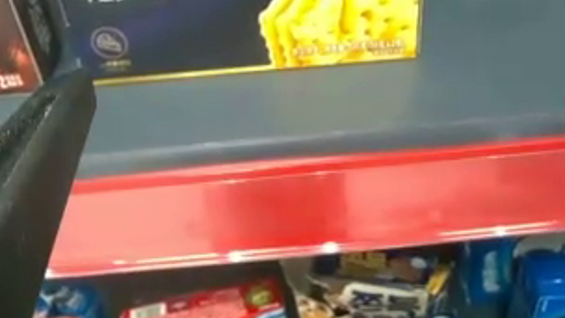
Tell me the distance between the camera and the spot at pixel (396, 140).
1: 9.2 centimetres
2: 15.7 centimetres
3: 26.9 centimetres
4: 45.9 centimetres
3: 26.9 centimetres
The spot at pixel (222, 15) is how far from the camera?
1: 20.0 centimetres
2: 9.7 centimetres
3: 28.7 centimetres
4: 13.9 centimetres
3: 28.7 centimetres
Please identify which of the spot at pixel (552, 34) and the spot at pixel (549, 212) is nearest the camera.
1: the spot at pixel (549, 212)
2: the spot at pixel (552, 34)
1: the spot at pixel (549, 212)
